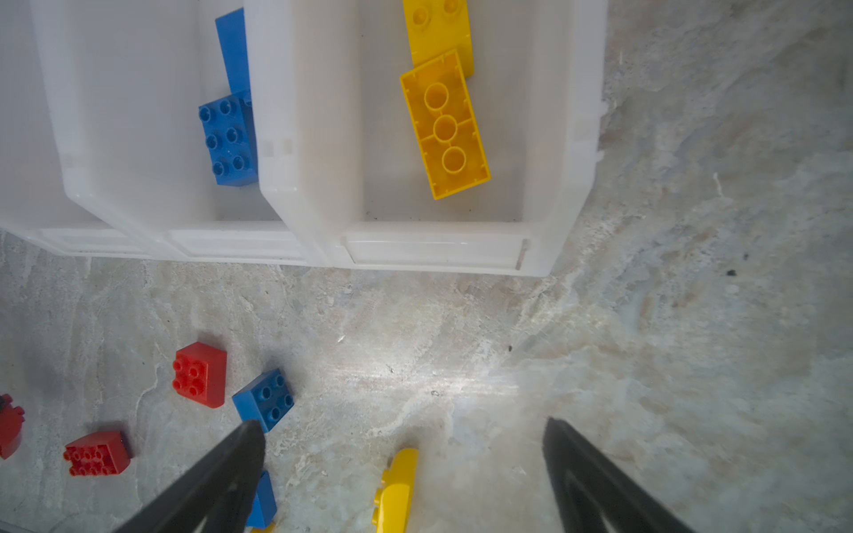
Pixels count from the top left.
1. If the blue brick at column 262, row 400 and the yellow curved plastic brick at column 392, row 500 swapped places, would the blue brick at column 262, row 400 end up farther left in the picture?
no
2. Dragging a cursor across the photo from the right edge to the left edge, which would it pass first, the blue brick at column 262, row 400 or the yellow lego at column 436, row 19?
the yellow lego
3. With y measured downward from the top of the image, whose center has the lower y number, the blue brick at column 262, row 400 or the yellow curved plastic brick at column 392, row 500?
the blue brick
